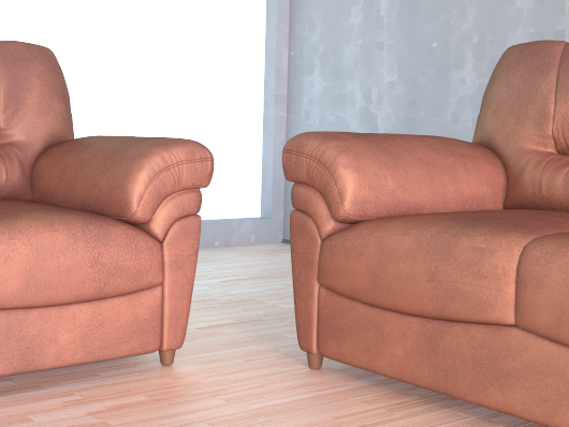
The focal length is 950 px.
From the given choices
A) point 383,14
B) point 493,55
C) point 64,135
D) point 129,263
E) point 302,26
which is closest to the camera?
point 129,263

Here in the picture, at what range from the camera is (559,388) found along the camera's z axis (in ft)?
6.54

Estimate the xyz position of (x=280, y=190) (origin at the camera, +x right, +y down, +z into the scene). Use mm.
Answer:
(-22, -131, 5389)

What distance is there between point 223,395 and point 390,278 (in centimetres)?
50

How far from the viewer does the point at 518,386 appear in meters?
2.08

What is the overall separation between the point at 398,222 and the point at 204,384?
65 cm

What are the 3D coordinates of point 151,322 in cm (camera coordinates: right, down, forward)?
(-35, 29, 255)

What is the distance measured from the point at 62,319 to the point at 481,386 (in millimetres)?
1027

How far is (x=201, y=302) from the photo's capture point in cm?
357

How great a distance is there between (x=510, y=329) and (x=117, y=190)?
107cm

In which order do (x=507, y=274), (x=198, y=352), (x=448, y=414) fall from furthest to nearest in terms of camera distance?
(x=198, y=352) > (x=448, y=414) > (x=507, y=274)

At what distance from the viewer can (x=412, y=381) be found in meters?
2.32

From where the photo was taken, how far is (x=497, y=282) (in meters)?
2.10

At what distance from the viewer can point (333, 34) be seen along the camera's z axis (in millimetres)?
5041

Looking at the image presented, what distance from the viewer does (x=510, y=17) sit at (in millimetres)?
4157

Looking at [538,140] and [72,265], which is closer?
[72,265]

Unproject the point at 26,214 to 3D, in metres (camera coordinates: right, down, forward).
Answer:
(-0.65, 0.00, 2.38)

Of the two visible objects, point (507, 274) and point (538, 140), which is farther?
point (538, 140)

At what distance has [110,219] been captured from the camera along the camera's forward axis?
249cm

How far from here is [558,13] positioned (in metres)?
3.97

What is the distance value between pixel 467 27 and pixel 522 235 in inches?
95.2

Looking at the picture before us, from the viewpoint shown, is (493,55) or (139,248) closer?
(139,248)

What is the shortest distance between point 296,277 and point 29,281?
0.74 meters
